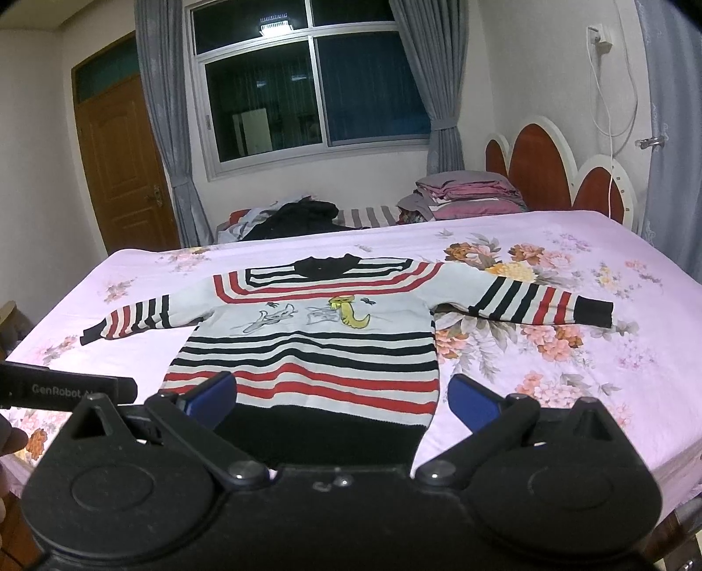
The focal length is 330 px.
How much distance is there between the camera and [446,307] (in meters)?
0.566

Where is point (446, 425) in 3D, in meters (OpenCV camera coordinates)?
(0.118, 0.146, 0.350)

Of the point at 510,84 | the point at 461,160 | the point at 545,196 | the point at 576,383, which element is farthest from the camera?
the point at 461,160

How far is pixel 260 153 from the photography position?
2106mm

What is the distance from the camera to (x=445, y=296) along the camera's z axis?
58.6 centimetres

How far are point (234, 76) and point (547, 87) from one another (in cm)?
201.1

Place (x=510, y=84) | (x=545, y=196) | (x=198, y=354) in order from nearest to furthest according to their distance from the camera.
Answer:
(x=198, y=354) → (x=545, y=196) → (x=510, y=84)

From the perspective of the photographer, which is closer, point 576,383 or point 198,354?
point 576,383

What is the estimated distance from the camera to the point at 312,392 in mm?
413

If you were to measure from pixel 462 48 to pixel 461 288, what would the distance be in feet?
6.763

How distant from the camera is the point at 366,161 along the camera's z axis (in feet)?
6.947

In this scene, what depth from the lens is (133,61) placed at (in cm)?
160.4

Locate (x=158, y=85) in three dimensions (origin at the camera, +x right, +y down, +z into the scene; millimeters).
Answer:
(-1279, -1472, 1622)

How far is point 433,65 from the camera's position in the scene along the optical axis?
1696 mm

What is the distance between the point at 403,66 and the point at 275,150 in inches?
43.41

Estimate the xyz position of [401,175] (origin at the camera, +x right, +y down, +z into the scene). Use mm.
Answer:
(392, -864, 2155)

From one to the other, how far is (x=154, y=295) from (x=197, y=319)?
0.742ft

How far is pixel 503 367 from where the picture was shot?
0.418 metres

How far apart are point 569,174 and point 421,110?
1.232 metres

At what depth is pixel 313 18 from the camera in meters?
1.646

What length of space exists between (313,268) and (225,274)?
219mm

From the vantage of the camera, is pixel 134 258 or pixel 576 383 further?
pixel 134 258

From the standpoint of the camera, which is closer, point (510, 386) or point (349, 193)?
point (510, 386)
